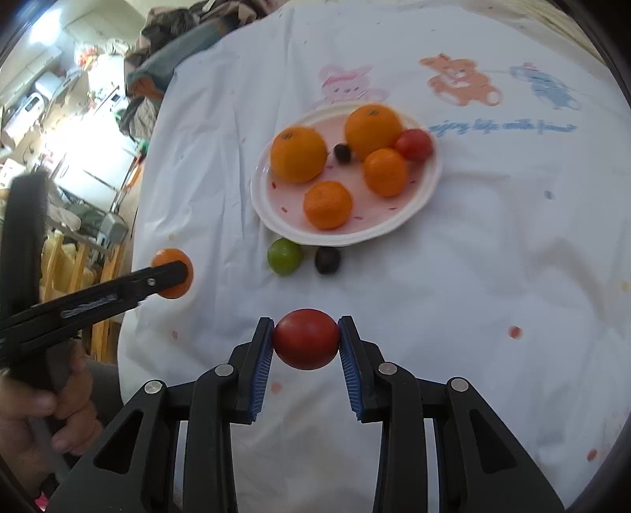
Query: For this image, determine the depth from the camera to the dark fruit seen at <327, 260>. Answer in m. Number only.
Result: 0.201
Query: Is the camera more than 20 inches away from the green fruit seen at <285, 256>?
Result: no
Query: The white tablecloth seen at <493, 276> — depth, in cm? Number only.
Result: 14.7
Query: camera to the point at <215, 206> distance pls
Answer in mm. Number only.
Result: 275
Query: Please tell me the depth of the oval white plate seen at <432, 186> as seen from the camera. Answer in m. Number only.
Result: 0.175
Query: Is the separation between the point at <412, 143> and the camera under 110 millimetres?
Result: no
